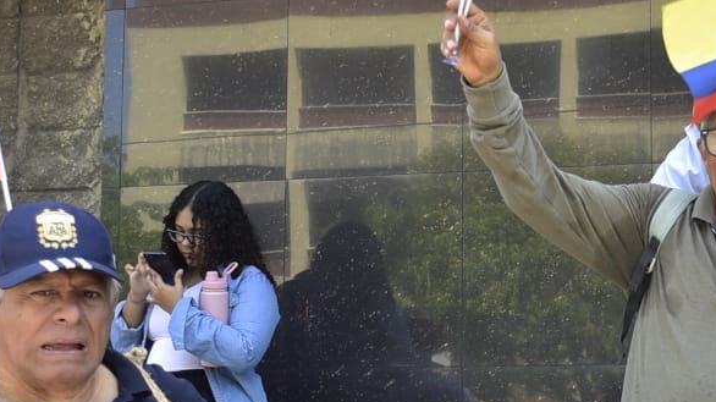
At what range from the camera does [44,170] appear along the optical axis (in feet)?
21.9

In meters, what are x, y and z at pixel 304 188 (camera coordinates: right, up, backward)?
(-0.21, 0.05, -6.23)

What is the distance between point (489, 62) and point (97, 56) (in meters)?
3.27

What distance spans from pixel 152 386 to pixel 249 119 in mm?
3182

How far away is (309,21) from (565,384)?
1.78 metres

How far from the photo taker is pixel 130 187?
21.3 feet

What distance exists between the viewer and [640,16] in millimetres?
5814

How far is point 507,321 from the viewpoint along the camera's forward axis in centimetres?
588

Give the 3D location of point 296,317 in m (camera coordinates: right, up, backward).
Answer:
(-0.24, -0.46, -6.19)

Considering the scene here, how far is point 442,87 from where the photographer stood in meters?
6.10

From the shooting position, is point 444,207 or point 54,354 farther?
point 444,207

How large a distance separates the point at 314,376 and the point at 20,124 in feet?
5.64

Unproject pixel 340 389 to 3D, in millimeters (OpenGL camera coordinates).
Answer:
(-68, -729, -6093)

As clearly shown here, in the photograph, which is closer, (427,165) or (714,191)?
(714,191)

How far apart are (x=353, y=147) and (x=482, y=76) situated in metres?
2.48

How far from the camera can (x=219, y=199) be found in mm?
6045

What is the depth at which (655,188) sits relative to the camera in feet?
13.2

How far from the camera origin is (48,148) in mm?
6668

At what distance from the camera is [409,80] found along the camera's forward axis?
6137 mm

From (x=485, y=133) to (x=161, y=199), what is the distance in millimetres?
2876

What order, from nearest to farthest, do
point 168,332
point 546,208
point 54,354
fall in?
point 54,354
point 546,208
point 168,332

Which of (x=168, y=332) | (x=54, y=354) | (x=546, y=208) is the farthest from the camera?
(x=168, y=332)
